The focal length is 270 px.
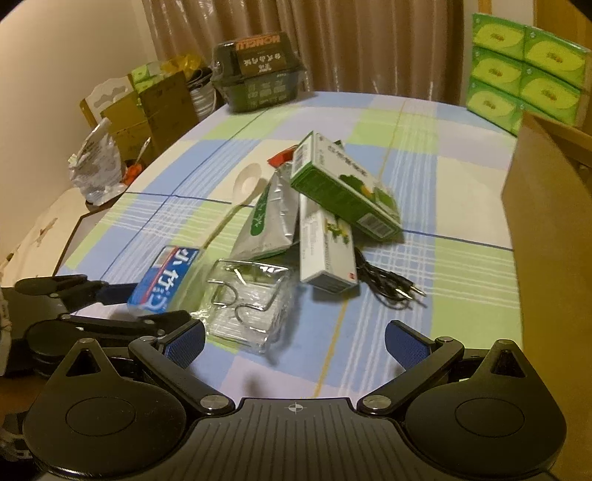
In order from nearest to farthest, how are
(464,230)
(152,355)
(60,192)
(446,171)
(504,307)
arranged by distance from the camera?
(152,355) < (504,307) < (464,230) < (446,171) < (60,192)

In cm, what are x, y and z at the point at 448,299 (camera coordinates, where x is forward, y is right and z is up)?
(21.2, 13.4, -3.7)

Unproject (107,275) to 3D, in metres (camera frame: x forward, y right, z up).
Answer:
(0.292, -0.234, -0.024)

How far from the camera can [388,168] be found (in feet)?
1.132

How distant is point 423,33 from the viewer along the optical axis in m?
0.879

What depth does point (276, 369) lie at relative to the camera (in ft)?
0.647

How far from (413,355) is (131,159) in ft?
4.189

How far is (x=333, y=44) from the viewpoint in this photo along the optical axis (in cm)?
108.3

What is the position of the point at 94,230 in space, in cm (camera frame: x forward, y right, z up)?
(36.5, -32.4, 4.2)

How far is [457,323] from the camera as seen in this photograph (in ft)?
0.643

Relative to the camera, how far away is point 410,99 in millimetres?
523

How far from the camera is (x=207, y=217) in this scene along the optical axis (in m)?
0.332

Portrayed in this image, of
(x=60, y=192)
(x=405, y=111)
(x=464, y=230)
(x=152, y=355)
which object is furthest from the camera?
(x=60, y=192)

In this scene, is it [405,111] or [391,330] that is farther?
[405,111]

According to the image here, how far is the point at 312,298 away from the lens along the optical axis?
236 millimetres

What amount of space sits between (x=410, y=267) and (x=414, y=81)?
1.334 metres

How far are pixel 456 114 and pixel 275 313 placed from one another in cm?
56.0

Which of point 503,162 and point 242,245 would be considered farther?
point 503,162

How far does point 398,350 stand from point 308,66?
149.7cm

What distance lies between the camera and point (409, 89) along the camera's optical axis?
45.14 inches

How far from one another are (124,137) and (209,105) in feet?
1.774

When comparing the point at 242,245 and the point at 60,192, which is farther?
the point at 60,192

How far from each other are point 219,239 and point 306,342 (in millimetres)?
156
